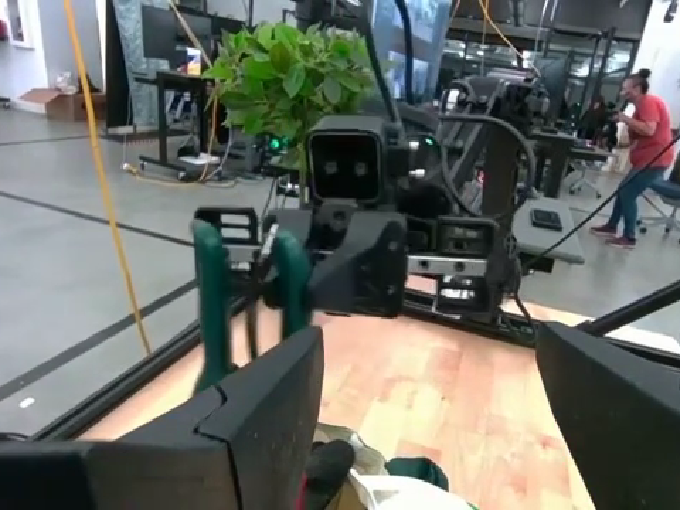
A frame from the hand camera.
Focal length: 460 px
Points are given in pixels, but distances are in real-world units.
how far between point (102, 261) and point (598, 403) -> around 3.22 metres
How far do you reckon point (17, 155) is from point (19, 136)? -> around 0.74 metres
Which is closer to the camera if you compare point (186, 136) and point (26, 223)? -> point (26, 223)
